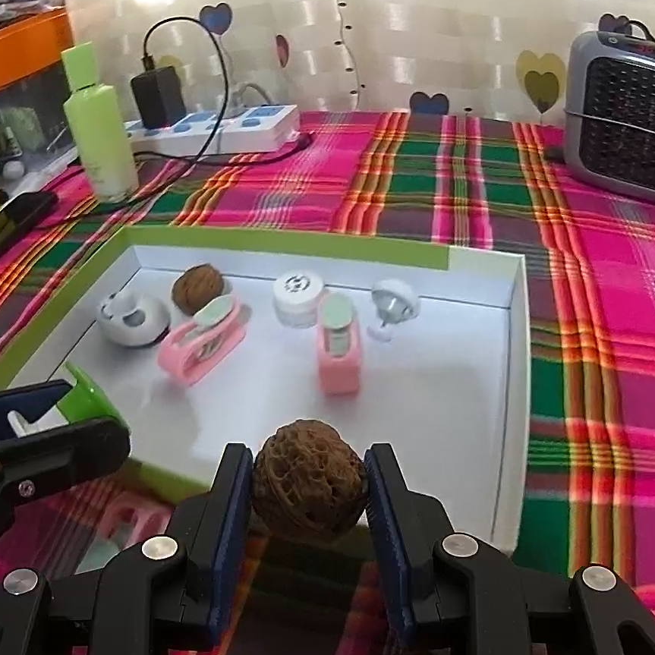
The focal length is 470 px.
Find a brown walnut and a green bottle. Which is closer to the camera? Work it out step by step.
Brown walnut: at (309, 490), depth: about 10.2 cm
Green bottle: at (99, 132), depth: about 35.3 cm
Compare the depths: 10.2 < 35.3
Closer to the camera: brown walnut
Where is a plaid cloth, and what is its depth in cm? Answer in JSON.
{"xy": [649, 363], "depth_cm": 19.0}
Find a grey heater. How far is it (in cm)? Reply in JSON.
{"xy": [634, 124], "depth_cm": 26.0}
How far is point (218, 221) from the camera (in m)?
0.334
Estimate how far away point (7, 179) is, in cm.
53.1
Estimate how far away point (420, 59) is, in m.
0.442
